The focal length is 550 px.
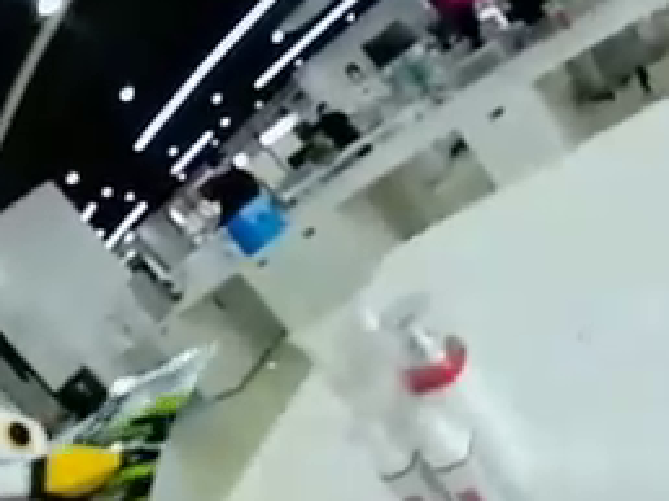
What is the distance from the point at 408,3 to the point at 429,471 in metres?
5.79

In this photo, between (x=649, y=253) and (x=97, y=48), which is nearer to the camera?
(x=649, y=253)

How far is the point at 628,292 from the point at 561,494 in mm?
230

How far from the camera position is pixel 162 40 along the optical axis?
4.40 m

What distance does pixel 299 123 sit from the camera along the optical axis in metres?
5.52

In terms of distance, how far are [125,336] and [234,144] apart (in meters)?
2.21

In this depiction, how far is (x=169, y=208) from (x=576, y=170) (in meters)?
4.71

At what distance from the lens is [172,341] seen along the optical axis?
3675mm

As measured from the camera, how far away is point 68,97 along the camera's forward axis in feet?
13.32

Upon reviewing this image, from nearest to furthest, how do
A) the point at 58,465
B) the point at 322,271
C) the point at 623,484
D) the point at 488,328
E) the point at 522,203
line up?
the point at 58,465 → the point at 623,484 → the point at 488,328 → the point at 522,203 → the point at 322,271

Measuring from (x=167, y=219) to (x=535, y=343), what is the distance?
4.93 m

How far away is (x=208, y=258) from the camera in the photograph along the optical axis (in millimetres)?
3579

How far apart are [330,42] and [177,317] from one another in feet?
11.43

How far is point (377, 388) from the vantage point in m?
0.34

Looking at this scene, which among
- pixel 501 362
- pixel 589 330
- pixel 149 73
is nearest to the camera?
pixel 589 330

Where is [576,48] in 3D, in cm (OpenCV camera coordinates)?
(103.9, -89.2, 203.8)

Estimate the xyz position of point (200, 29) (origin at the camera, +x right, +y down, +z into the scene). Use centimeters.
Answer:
(-115.4, -213.1, 474.7)

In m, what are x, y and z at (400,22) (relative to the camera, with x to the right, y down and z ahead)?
(0.755, -2.412, 5.345)

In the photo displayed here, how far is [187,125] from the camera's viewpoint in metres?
5.34

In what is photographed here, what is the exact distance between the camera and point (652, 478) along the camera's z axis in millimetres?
275

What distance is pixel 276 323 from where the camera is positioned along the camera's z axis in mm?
4059

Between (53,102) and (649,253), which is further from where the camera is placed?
(53,102)

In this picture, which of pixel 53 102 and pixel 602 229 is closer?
pixel 602 229
